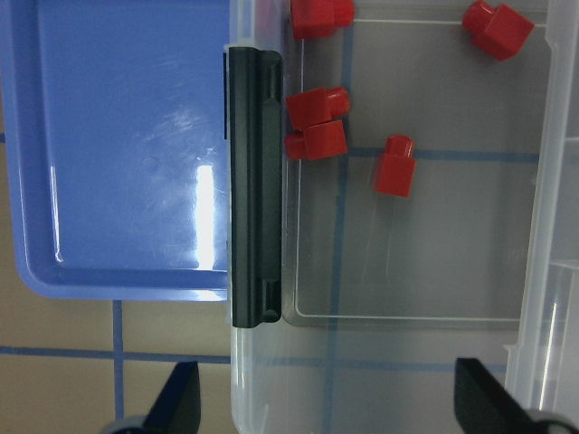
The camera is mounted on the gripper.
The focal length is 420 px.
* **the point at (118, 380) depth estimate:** 47.4 cm
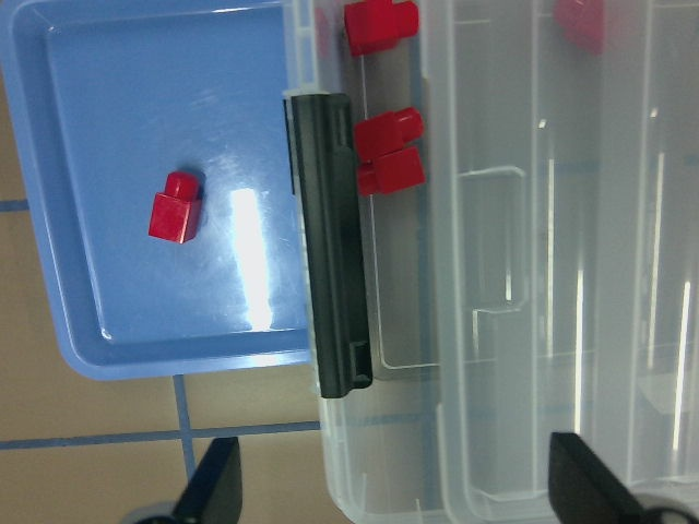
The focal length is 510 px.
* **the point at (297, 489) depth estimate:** 51.4 cm
